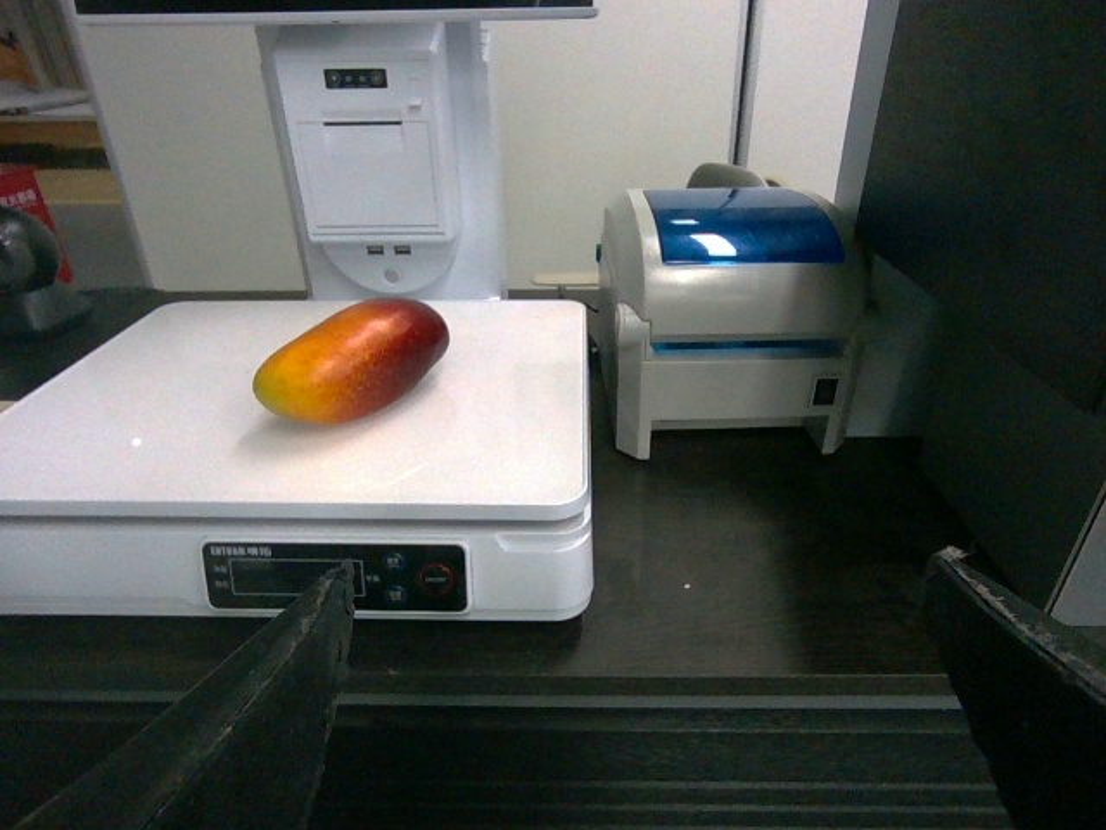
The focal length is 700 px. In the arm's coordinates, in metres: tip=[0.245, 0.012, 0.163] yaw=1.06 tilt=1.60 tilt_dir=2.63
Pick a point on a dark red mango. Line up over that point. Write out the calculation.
Dark red mango: at (355, 358)
Where the gripper would land: below the picture
Error right in the picture: about -0.124 m
Error up in the picture: about 0.271 m
Picture right, in the arm's axes = (cos(yaw), sin(yaw)) = (cos(1.06), sin(1.06)) = (0.489, 0.872)
Picture up, in the arm's axes = (-sin(yaw), cos(yaw)) = (-0.872, 0.489)
Move = error right * picture right + error up * picture up = -0.124 * (0.489, 0.872) + 0.271 * (-0.872, 0.489) = (-0.297, 0.024) m
New position = tip + move = (0.245, 0.012) + (-0.297, 0.024) = (-0.052, 0.036) m
Length of the move = sqrt((-0.297)^2 + 0.024^2) = 0.298 m
Lined up already (within 0.02 m)? 0.298 >= 0.02, so no
